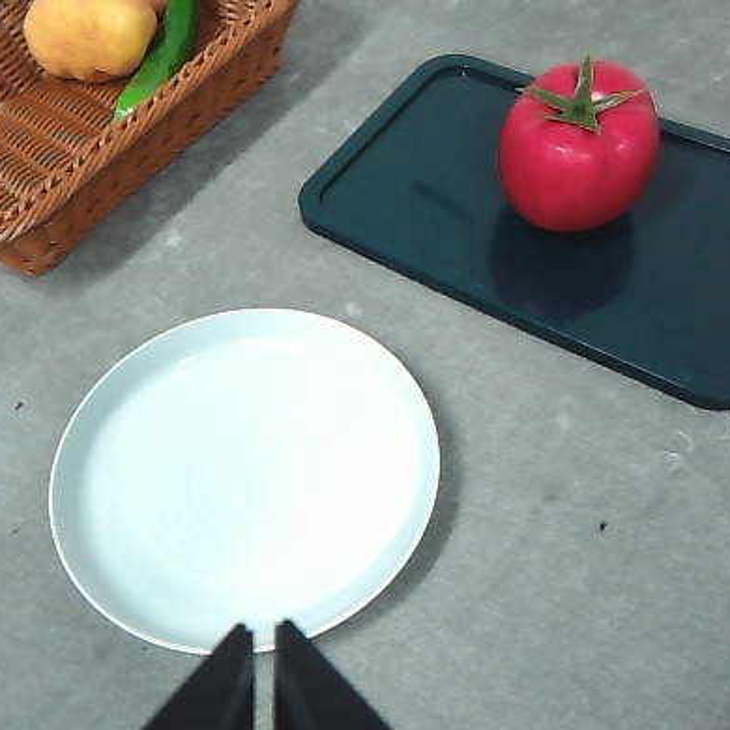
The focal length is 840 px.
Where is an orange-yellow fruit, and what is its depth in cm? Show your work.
Position in the image: (81, 38)
Opposite edges: (27, 41), (148, 41)
Apparent size = 148 - 27 = 121 px
Actual size ≈ 7.7 cm
Depth = focal length × actual size / apparent size = 840 × 7.7 / 121 = 53.5 cm
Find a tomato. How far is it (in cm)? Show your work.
Position in the image: (579, 141)
Opposite edges: (554, 67), (602, 223)
Apparent size = √((602 - 554)² + (223 - 67)²) = 163 px
Actual size ≈ 8.1 cm
Depth = focal length × actual size / apparent size = 840 × 8.1 / 163 = 41.7 cm
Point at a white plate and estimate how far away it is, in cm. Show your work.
Position in the image: (248, 468)
Opposite edges: (55, 541), (431, 420)
Apparent size = √((431 - 55)² + (541 - 420)²) = 395 px
Actual size ≈ 18.5 cm
Depth = focal length × actual size / apparent size = 840 × 18.5 / 395 = 39.3 cm
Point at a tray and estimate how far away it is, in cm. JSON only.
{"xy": [697, 291], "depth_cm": 41.3}
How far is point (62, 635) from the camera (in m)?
0.39
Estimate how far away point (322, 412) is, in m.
0.42
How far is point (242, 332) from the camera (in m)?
0.45
